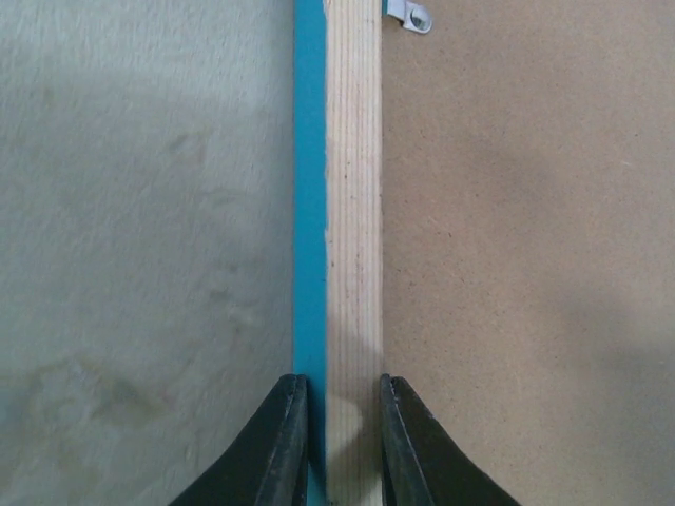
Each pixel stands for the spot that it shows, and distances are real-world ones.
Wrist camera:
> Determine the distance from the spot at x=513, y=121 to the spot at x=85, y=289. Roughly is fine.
12 centimetres
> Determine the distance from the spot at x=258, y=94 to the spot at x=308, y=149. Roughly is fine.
2 centimetres
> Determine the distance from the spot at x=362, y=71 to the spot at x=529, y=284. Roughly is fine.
8 centimetres
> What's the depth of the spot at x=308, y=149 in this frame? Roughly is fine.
10 centimetres
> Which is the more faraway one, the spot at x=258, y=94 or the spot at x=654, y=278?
the spot at x=654, y=278
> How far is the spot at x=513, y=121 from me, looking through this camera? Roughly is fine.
12 centimetres
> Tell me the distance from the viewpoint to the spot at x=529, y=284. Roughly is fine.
13 centimetres
